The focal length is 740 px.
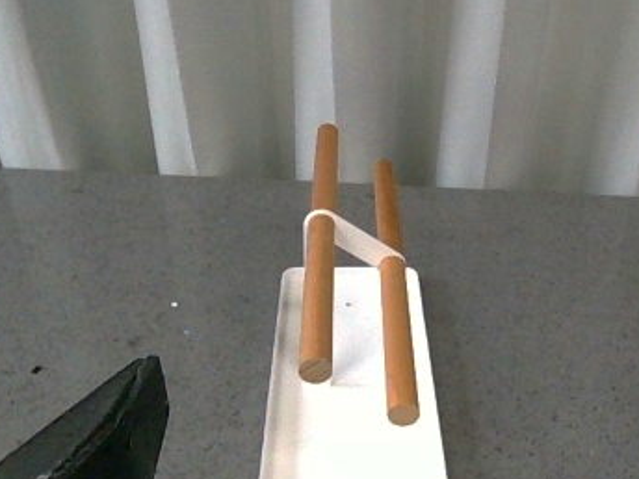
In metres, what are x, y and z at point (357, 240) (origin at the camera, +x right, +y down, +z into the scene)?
(0.022, 0.000, 0.422)

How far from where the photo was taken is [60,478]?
0.077 m

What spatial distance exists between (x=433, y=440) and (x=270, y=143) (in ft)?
1.368

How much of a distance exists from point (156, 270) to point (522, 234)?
316mm

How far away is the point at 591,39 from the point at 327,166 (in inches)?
13.45

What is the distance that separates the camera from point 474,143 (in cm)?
70.6

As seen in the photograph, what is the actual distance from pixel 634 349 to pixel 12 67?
58.5cm

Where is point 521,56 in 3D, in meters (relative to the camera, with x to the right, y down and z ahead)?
(0.182, -0.165, 0.654)

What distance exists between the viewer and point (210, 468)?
0.434m

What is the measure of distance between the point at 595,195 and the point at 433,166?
165 mm

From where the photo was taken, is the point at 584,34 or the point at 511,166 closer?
the point at 584,34

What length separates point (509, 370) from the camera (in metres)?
0.498

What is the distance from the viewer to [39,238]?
2.152 feet

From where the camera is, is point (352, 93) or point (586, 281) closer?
point (586, 281)

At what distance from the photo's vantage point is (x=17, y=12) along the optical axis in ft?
2.193

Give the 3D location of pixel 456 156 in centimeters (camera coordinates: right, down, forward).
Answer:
(13.6, -8.2, 72.4)

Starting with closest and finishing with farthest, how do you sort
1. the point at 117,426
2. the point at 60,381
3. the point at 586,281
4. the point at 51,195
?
the point at 117,426
the point at 60,381
the point at 586,281
the point at 51,195

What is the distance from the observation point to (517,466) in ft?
1.398

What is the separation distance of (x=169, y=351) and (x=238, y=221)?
18.1cm

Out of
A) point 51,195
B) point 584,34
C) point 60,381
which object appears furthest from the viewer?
point 51,195

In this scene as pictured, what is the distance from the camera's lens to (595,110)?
2.314 feet

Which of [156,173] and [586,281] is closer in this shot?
[586,281]

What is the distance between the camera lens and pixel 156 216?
2.243ft
